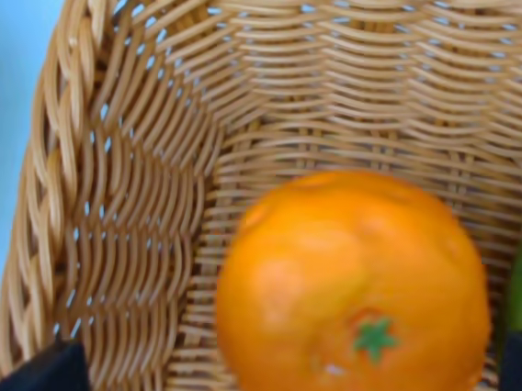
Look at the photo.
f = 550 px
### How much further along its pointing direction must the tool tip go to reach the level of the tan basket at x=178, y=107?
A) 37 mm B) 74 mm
B) 74 mm

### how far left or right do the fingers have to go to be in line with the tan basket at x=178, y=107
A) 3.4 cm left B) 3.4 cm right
A) 3.4 cm left

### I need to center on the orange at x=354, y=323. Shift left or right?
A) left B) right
B) right

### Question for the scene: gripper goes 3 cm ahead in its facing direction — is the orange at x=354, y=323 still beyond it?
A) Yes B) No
B) No

